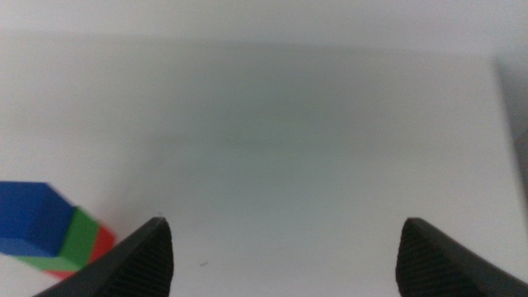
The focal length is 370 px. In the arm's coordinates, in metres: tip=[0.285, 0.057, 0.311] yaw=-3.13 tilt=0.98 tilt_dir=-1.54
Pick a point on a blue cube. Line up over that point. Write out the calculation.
Blue cube: pixel (35, 210)
Going straight down, the gripper lands: below the image
Gap right in the image ≈ -0.197 m
Gap up in the image ≈ 0.094 m
Image right, in the arm's axes = (cos(yaw), sin(yaw)) = (cos(-3.13), sin(-3.13)) = (-1.000, -0.012)
Image up, in the arm's axes = (-sin(yaw), cos(yaw)) = (0.012, -1.000)
Move = gap right * image right + gap up * image up = -0.197 * (-1.000, -0.012) + 0.094 * (0.012, -1.000) = (0.198, -0.092) m
Goal = tip + move = (0.285, 0.057) + (0.198, -0.092) = (0.483, -0.035) m
Length of the move = sqrt(0.198^2 + (-0.092)^2) = 0.218 m
Lined up before the move (within 0.02 m)? 0.218 >= 0.02, so no
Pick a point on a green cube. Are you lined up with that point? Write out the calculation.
Green cube: pixel (72, 258)
Going straight down, the gripper lands: below the image
Gap right in the image ≈ -0.195 m
Gap up in the image ≈ 0.081 m
Image right, in the arm's axes = (cos(yaw), sin(yaw)) = (cos(-3.13), sin(-3.13)) = (-1.000, -0.012)
Image up, in the arm's axes = (-sin(yaw), cos(yaw)) = (0.012, -1.000)
Move = gap right * image right + gap up * image up = -0.195 * (-1.000, -0.012) + 0.081 * (0.012, -1.000) = (0.196, -0.079) m
Goal = tip + move = (0.285, 0.057) + (0.196, -0.079) = (0.481, -0.022) m
Length of the move = sqrt(0.196^2 + (-0.079)^2) = 0.211 m
Lined up (within 0.02 m)? 0.211 >= 0.02, so no
